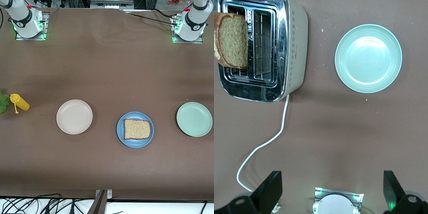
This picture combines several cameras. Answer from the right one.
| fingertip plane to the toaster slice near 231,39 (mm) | 190 |
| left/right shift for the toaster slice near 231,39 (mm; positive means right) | -214 |
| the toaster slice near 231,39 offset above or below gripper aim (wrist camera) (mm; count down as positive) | -183 |
